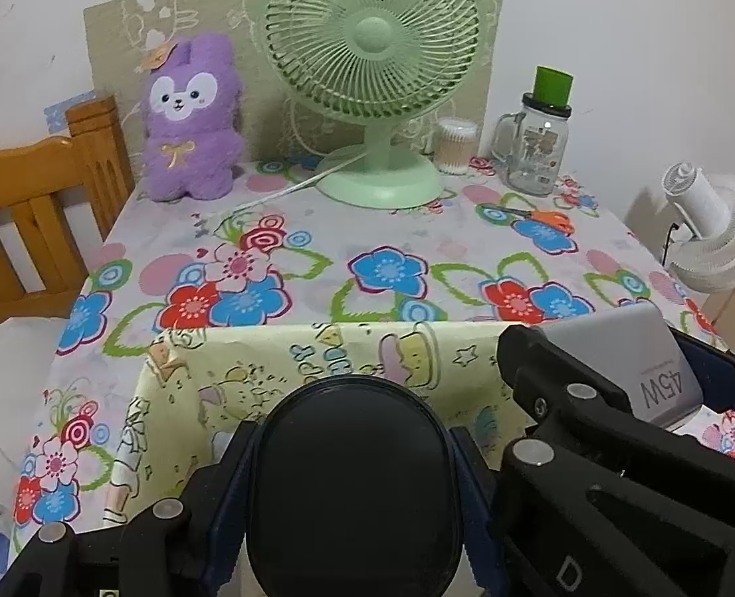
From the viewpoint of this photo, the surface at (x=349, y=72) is 34.4 cm away.
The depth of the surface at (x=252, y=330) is 19.3 cm.
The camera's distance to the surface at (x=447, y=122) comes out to 55.2 cm.
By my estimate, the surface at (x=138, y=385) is 16.2 cm from the camera.
